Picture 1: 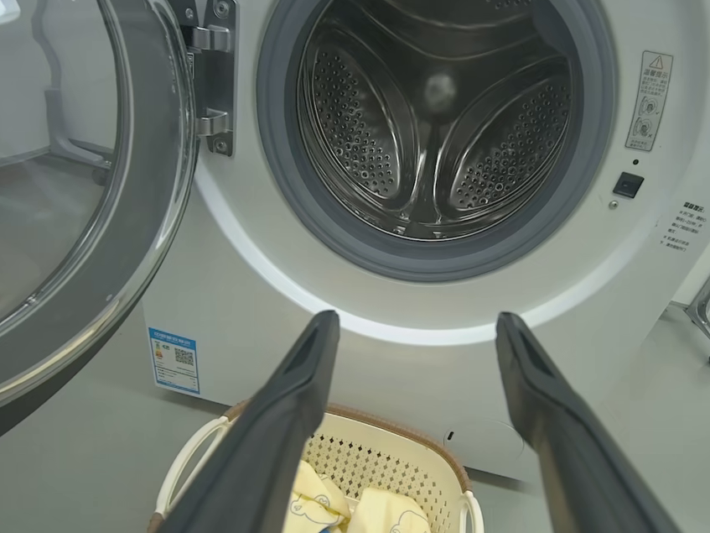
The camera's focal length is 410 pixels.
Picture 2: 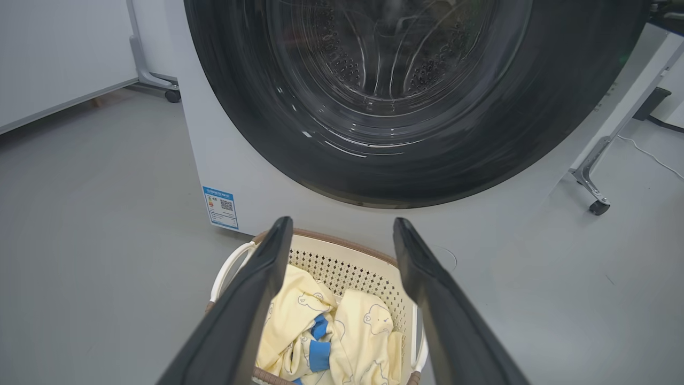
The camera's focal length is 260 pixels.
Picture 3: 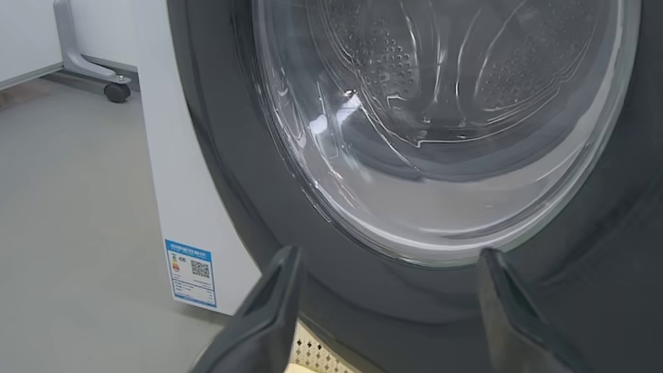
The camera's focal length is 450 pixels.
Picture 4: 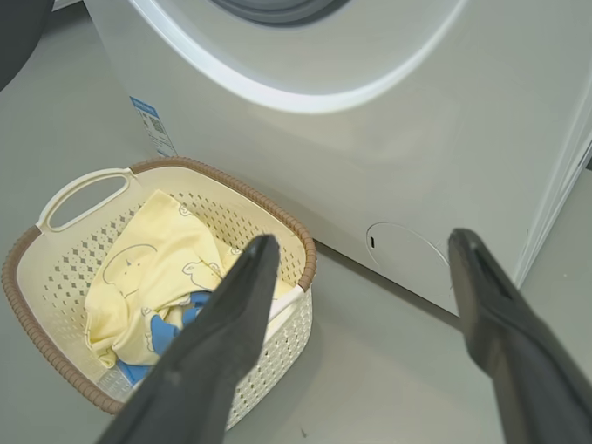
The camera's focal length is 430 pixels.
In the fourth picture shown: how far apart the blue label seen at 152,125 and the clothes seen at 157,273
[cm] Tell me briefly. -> Around 25.6 cm.
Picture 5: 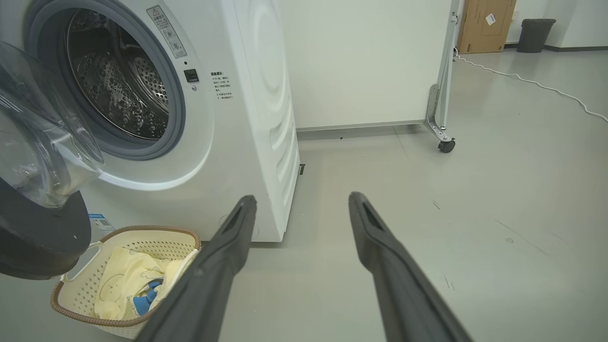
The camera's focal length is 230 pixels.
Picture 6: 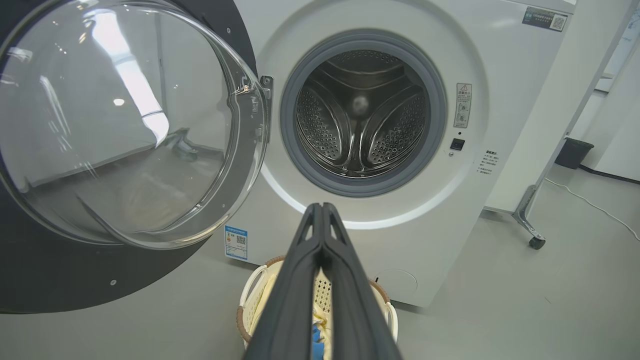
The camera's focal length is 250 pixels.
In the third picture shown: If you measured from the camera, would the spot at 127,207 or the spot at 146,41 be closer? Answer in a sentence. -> The spot at 146,41 is the nearer one.
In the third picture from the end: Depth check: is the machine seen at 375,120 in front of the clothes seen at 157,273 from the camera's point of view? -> yep
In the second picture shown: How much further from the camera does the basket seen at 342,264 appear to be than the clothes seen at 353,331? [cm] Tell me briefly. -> Around 7.2 cm, I think.
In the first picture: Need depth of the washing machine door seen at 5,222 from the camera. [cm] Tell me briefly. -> Maybe 27.4 cm.
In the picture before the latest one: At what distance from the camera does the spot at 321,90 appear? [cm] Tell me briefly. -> 104.6 cm, roughly.
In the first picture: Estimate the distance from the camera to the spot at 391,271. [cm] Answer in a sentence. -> It's about 47.0 cm away.
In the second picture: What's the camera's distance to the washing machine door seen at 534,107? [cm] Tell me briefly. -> Somewhere near 28.9 cm.
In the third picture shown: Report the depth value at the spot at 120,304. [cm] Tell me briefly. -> Approximately 69.4 cm.
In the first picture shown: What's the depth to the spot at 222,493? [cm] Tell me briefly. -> Maybe 6.9 cm.
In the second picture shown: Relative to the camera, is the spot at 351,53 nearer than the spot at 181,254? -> yep
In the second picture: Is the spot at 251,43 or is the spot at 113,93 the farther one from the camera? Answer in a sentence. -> The more distant is the spot at 113,93.
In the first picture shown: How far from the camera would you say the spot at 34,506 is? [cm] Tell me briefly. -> 50.5 cm.
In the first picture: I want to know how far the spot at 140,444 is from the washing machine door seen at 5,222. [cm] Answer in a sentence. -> The distance is about 41.5 cm.
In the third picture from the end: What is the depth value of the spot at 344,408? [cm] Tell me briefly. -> 46.3 cm.
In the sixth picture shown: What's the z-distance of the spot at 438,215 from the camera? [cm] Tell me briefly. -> Roughly 53.4 cm from the viewpoint.
